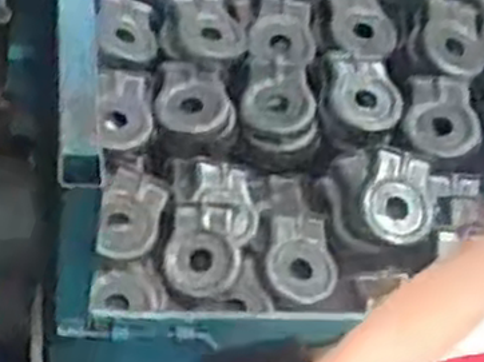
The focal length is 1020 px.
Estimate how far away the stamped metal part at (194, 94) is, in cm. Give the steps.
Opposite edges: (154, 109), (234, 109)
Physical size: about 10.6 cm
Size in the image = 234 - 154 = 80 px
Distance = focal length * physical size / size in the image = 1020 * 10.6 / 80 = 135.2 cm
